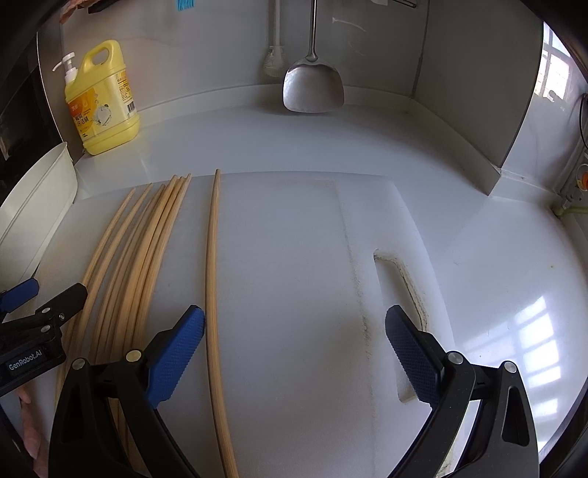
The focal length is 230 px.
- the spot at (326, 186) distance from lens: 18 centimeters
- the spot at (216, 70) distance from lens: 29 centimeters
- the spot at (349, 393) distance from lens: 10 centimeters
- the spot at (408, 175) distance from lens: 22 centimeters
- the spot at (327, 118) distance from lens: 30 centimeters
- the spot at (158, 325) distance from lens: 11 centimeters
